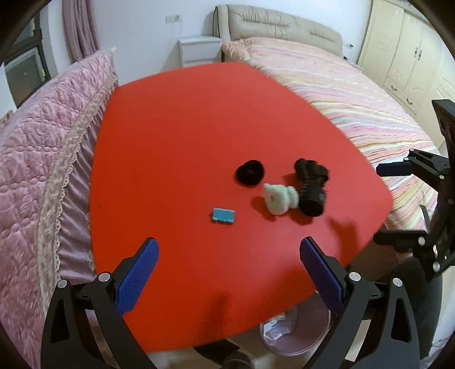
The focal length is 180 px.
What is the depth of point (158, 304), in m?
0.15
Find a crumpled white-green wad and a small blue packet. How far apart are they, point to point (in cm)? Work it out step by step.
Crumpled white-green wad: at (280, 197), depth ≈ 20.2 cm
Small blue packet: at (223, 215), depth ≈ 21.0 cm
Difference across the image ≈ 7.1 cm
Depth difference = 21.0 − 20.2 = 0.8 cm
Distance = √(difference across the image² + depth difference²) = √(7.1² + 0.8²) = 7.1 cm
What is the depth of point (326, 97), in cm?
58.5
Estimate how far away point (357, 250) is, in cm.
19.2
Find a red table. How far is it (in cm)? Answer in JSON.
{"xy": [176, 136], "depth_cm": 29.5}
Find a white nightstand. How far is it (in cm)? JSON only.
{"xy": [198, 51], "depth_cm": 112.5}
